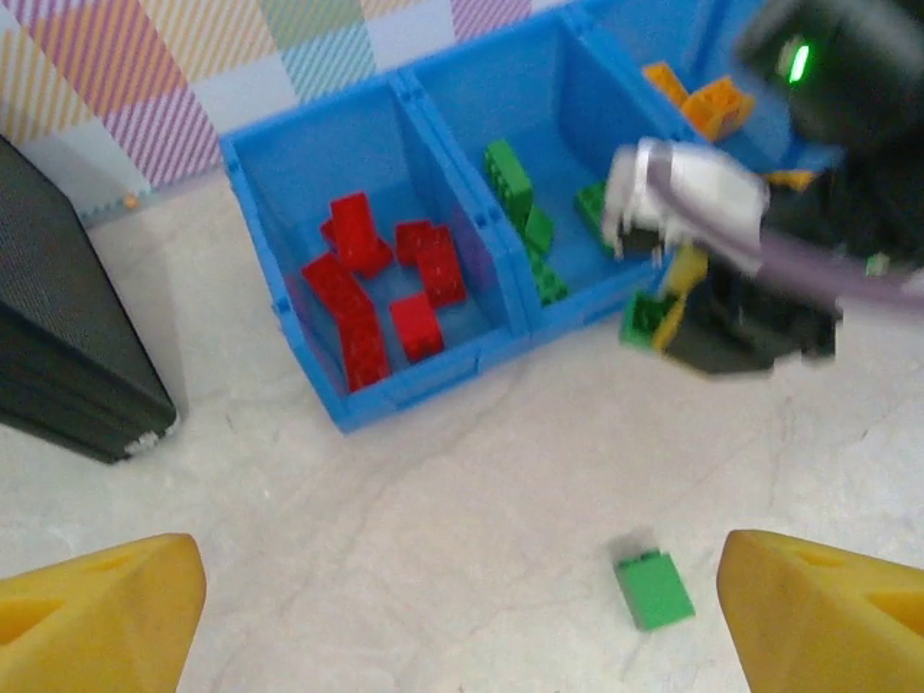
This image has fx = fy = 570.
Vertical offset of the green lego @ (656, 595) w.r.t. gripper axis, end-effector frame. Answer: 0.217 m down
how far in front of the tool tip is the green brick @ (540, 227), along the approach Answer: 0.406 m
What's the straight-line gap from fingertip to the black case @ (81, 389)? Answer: 0.347 m
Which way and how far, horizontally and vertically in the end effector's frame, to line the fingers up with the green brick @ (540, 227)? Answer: 0.073 m right, 0.046 m down
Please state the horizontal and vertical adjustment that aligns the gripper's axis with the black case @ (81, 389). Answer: 0.232 m left, 0.104 m down
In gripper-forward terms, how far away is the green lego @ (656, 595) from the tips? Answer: 0.177 m
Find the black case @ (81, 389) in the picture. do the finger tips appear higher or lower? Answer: lower
